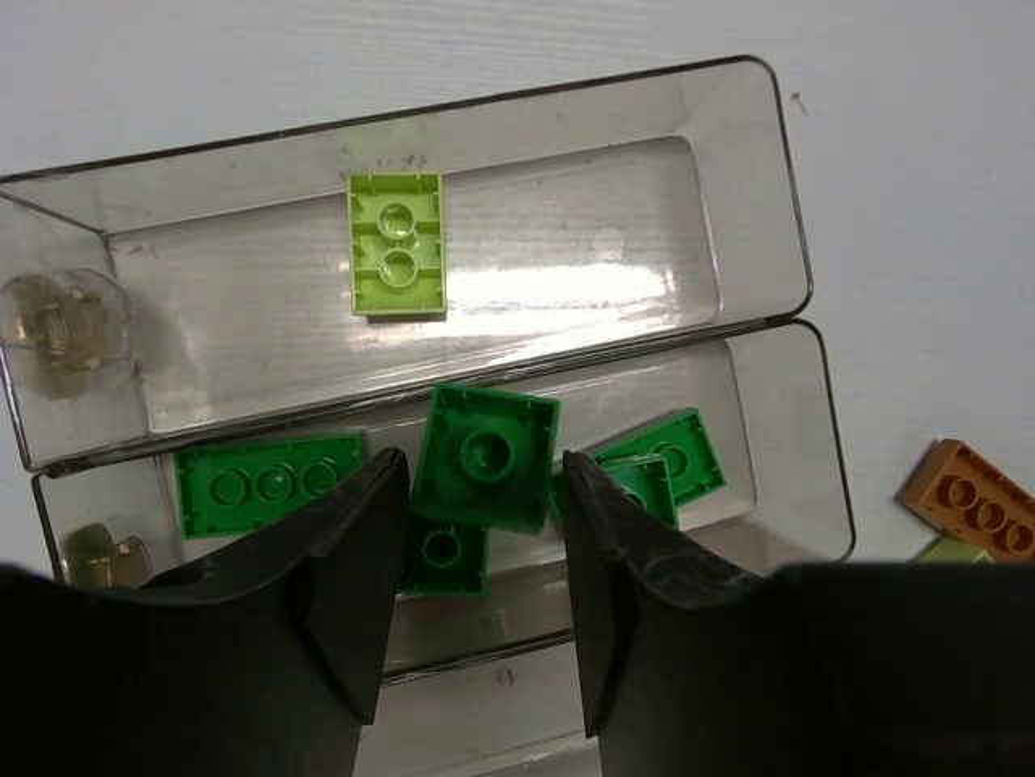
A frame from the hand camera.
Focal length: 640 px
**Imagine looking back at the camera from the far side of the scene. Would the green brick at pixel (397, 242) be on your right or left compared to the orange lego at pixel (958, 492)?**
right

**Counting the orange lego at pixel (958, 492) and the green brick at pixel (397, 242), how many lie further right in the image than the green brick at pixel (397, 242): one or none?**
one

